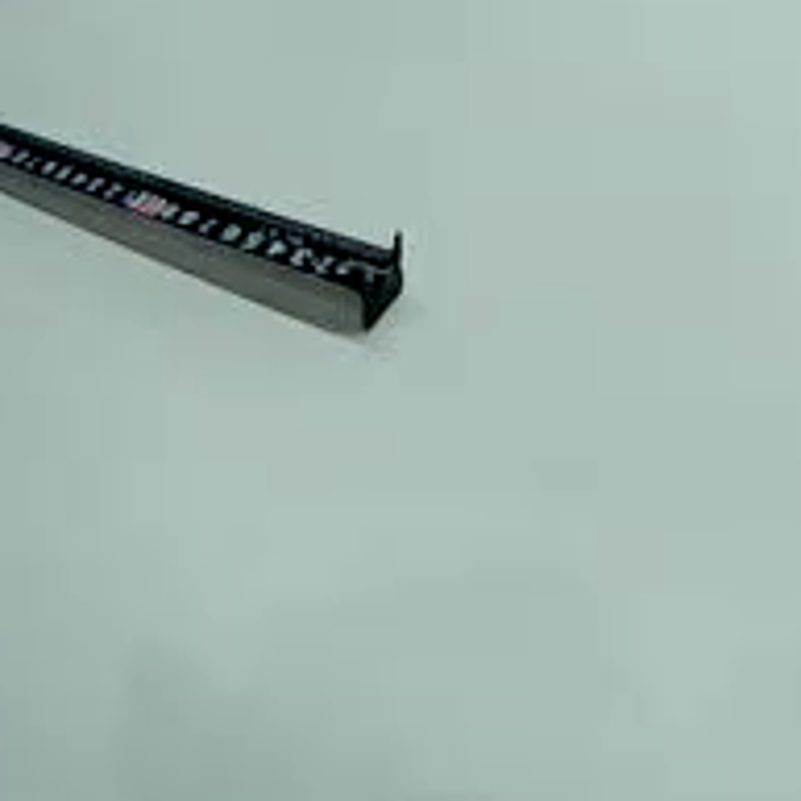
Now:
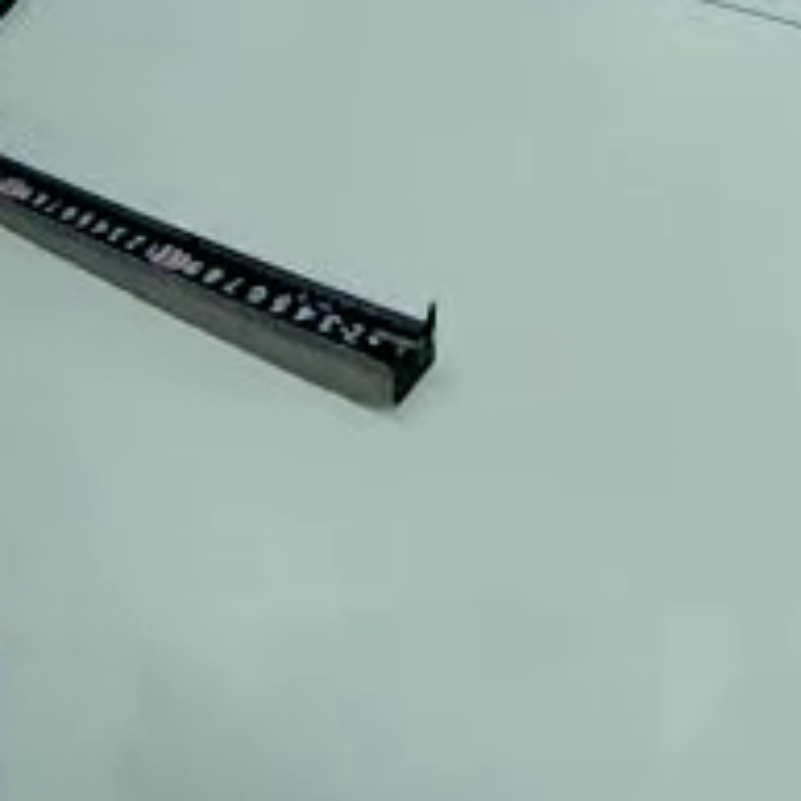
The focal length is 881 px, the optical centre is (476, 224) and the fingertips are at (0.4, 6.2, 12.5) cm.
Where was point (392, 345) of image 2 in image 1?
[361, 273]
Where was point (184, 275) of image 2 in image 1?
[160, 220]
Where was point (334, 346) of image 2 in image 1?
[304, 277]
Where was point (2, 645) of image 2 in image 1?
out of view
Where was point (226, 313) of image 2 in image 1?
[199, 252]
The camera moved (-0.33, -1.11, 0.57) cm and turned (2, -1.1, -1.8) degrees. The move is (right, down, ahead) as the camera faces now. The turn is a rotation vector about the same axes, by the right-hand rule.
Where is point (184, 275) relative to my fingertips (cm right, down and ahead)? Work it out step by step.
Same point in image 1: (160, 220)
Lens distortion: small
Without the rotation = (160, 220) rotated by (-2, 1.1, 1.8) degrees = (179, 241)
Parallax in y = 241 - 275 = -34 px
Pixels from centre = 241 - 224 = 17 px
Depth = (focal length · move down - pixels from centre · move ahead) / parallax = (881 · (-1.11) - 17 · 0.57) / (-34) = (-977.91 - 9.69) / (-34) = -987.6 / (-34) = 29.0 cm
Right of the camera ≈ -10.0 cm
Down from the camera ≈ 1.8 cm
From the fingertips = (right, down, depth) - fingertips = (-10.0, 1.8, 29.0) - (0.4, 6.2, 12.5) = (-10.4, -4.4, 16.5) cm
Between the fingers? no
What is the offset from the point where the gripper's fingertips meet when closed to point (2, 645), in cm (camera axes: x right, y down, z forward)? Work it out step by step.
Same point in image 1: out of view, so can't triangulate
Depth ≈ 18.7 cm
Right of the camera ≈ -12.4 cm
Down from the camera ≈ 11.0 cm
From the fingertips = (right, down, depth) - fingertips = (-12.4, 11.0, 18.7) - (0.4, 6.2, 12.5) = (-12.8, 4.8, 6.2) cm
Between the fingers? no
